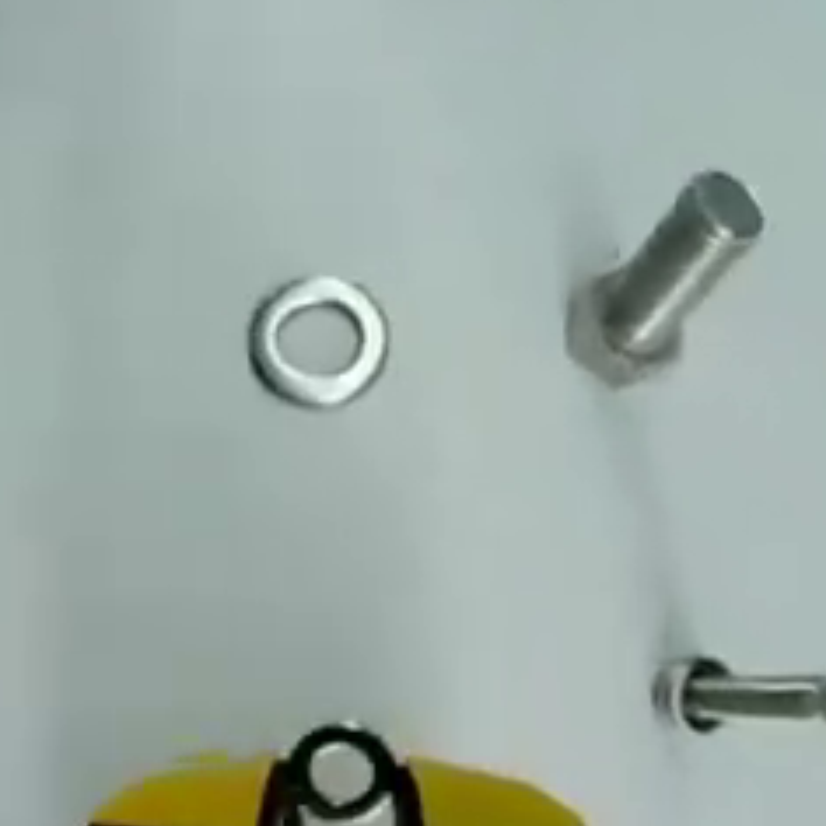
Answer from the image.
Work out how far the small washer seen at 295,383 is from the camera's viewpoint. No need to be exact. 18cm
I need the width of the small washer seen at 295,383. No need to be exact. 3cm
